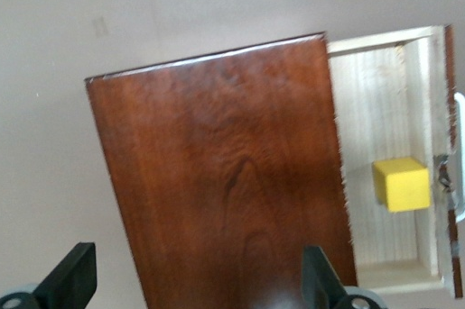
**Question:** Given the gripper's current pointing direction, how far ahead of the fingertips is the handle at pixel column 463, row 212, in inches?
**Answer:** Approximately 10.5 inches.

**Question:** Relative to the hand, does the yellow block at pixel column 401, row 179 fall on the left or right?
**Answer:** Pretty sure it's right.

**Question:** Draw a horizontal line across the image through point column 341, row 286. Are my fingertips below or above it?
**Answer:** The fingertips appear above point column 341, row 286 in the image.

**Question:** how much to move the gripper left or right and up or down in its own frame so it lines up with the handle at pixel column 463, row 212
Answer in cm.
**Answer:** The gripper should go 31.4 centimetres right and 7.6 centimetres down.

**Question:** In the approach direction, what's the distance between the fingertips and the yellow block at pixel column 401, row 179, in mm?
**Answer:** Close to 244 millimetres.

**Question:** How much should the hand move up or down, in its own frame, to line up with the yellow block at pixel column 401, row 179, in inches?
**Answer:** Move the gripper 1.1 inches down.

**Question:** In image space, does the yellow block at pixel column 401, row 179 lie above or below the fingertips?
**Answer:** The yellow block at pixel column 401, row 179 appears above the fingertips in the frame.

